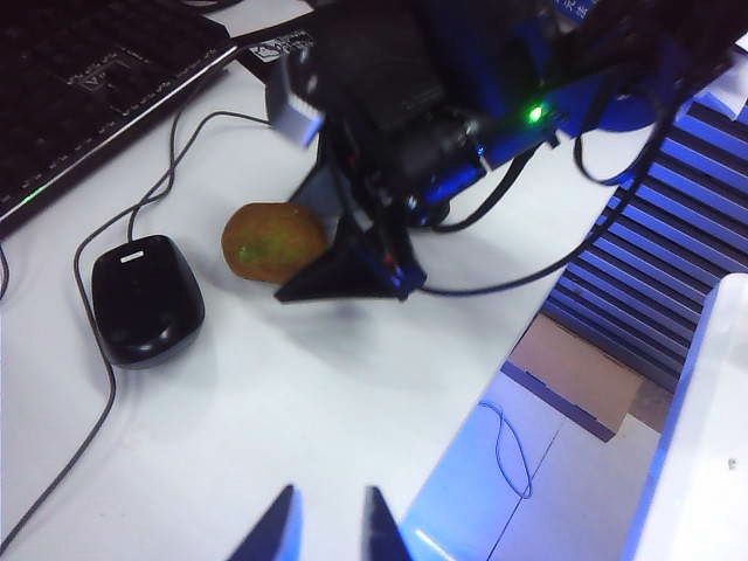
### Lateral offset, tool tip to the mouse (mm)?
Left: 127 mm.

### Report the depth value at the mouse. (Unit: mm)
Roughly 304 mm.

